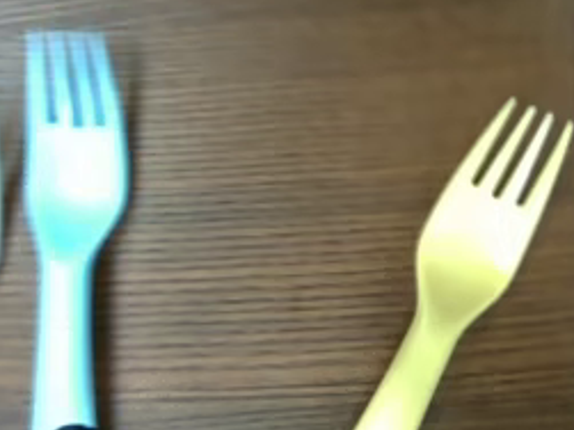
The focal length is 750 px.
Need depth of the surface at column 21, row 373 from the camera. Around 207mm.
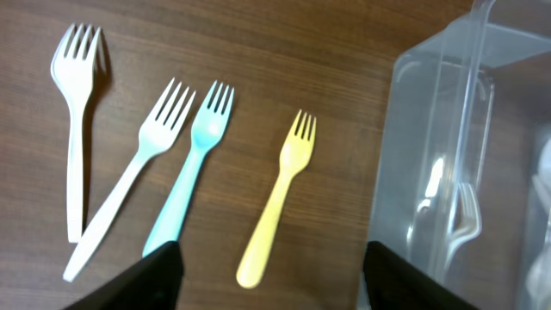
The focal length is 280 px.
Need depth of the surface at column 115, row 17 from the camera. Around 217mm.
